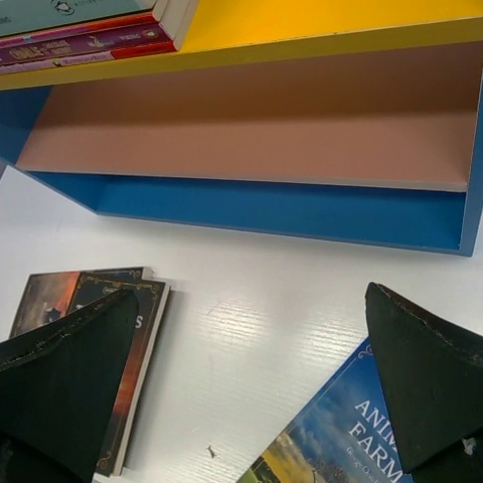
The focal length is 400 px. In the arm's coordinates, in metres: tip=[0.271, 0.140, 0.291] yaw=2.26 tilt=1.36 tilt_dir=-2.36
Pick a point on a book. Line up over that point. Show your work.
Book: at (338, 440)
Spot straight below the gripper: (369, 381)
Gap right in the picture ~ -0.032 m
Gap up in the picture ~ -0.047 m
Picture right, in the arm's axes = (cos(yaw), sin(yaw)) = (cos(2.26), sin(2.26)) = (-0.636, 0.772)
Picture up, in the arm's axes = (-sin(yaw), cos(yaw)) = (-0.772, -0.636)
Move = gap right * picture right + gap up * picture up = -0.032 * (-0.636, 0.772) + (-0.047) * (-0.772, -0.636) = (0.057, 0.005) m
Goal = tip + move = (0.271, 0.140) + (0.057, 0.005) = (0.328, 0.145) m
Distance to move = sqrt(0.057**2 + 0.005**2) = 0.057 m
Lined up before the move (within 0.02 m)? 0.057 >= 0.02, so no
